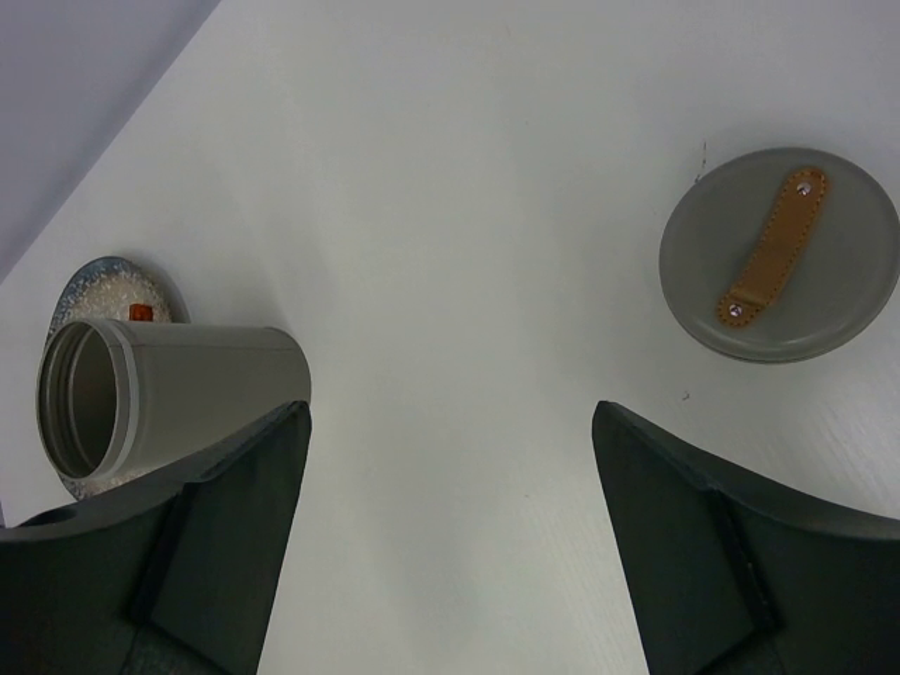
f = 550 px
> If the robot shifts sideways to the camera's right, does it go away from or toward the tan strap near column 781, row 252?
Toward
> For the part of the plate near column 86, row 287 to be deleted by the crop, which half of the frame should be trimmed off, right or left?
Left
